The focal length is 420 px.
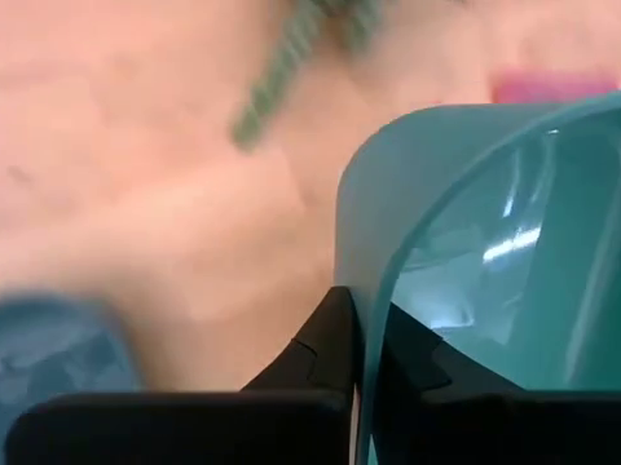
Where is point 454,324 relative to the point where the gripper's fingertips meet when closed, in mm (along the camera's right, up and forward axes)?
(47, -18, 62)

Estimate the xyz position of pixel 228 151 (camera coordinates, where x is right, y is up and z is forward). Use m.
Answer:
(-0.055, 0.054, 0.283)

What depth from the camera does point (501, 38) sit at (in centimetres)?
31.6

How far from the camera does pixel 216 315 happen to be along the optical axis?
28.3cm

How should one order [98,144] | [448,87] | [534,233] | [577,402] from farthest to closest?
[448,87] > [98,144] > [534,233] > [577,402]

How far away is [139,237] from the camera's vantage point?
0.900ft

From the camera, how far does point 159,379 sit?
27.7 cm

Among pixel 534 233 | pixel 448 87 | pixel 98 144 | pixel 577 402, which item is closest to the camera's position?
pixel 577 402

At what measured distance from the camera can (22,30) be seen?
0.26 meters

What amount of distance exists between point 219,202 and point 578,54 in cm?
30.4

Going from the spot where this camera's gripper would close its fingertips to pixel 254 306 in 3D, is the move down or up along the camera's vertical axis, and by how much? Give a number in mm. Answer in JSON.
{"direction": "down", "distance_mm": 31}

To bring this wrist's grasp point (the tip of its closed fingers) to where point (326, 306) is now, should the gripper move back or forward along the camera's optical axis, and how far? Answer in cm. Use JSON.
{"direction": "back", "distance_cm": 1.8}

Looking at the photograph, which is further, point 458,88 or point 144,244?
point 458,88

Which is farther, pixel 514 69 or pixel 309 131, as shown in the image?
pixel 514 69

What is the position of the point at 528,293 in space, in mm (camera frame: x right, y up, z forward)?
(88, -25, 166)

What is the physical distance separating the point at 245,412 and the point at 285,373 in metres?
0.03

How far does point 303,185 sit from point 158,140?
0.326 ft

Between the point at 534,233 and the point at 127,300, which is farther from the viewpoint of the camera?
the point at 127,300

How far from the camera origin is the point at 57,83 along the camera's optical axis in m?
0.27

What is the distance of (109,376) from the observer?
26.8 centimetres

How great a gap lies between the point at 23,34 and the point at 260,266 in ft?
0.68

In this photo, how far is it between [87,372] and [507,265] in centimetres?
25.5

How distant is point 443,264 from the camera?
0.538ft

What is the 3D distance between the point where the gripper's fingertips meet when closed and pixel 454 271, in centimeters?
7.2

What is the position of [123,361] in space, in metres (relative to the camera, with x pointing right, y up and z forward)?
(-0.120, -0.083, 0.270)

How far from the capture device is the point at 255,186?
28.6cm

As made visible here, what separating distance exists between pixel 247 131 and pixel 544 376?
22.0cm
